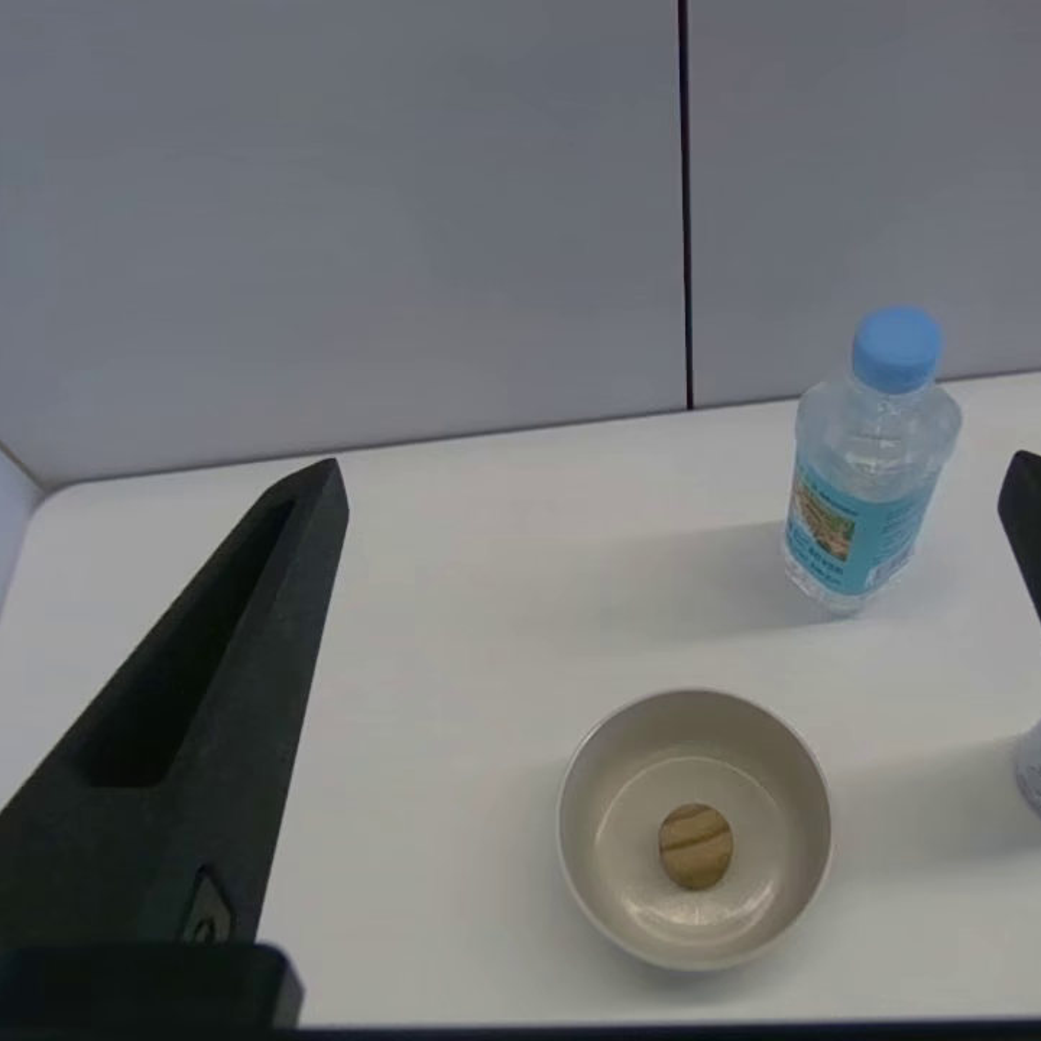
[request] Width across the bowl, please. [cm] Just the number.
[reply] 11.8
